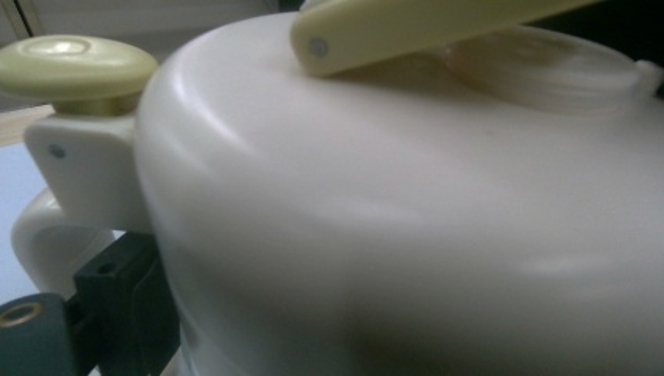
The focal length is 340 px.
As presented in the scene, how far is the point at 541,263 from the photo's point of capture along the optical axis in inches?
1.72

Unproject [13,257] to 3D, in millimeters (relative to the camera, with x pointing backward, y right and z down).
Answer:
(-149, -141, 31)

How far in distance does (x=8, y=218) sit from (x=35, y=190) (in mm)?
23

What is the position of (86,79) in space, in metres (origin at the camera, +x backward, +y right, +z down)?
(-0.064, -0.046, -0.021)

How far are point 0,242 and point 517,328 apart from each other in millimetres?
207

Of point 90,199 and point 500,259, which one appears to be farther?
point 90,199

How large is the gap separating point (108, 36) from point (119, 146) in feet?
4.527

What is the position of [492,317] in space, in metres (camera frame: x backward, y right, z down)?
(-0.043, 0.020, 0.016)

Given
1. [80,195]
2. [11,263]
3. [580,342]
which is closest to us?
[580,342]

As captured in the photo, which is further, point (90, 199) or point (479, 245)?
point (90, 199)

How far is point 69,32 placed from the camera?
1059 mm

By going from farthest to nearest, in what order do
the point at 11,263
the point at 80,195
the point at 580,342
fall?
the point at 11,263 > the point at 80,195 > the point at 580,342

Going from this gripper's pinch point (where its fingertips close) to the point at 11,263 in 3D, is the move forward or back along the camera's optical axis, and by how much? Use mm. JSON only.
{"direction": "forward", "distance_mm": 33}

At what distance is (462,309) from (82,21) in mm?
1416

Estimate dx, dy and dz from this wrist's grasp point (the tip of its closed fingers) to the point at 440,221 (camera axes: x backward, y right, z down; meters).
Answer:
(0.067, 0.005, -0.003)

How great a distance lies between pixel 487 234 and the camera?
0.149 feet

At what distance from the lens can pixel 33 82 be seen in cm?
6.2

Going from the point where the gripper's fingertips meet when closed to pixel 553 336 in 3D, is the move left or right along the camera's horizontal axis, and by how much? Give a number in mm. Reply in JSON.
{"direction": "right", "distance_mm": 18}

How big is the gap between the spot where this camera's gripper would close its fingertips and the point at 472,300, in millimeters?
71

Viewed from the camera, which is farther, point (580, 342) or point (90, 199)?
point (90, 199)

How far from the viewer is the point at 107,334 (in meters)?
0.060

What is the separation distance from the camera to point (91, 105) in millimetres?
67

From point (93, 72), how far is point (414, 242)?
6.6 cm

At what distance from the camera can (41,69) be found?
62 millimetres

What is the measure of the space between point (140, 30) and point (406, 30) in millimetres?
1422

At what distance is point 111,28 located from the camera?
1130 mm

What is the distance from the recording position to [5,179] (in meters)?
0.186
